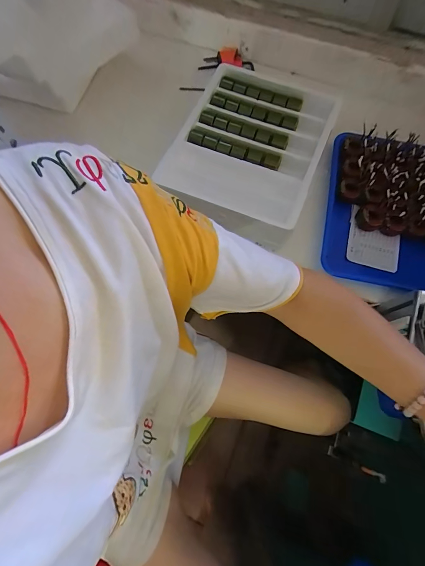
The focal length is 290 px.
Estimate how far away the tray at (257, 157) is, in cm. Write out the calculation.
Opposite edges: (184, 123), (315, 171)
Physical span ~ 26.6 cm
Span in the image = sqrt((315 - 184)**2 + (171 - 123)**2) = 140 px
Distance = focal length * physical span / span in the image = 290 * 26.6 / 140 = 55.1 cm
